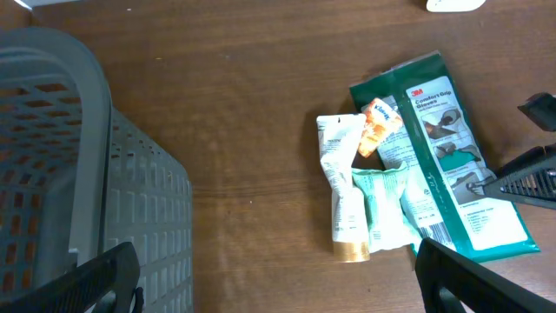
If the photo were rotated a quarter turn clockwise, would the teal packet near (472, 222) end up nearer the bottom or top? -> bottom
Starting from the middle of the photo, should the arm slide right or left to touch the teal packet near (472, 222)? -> right
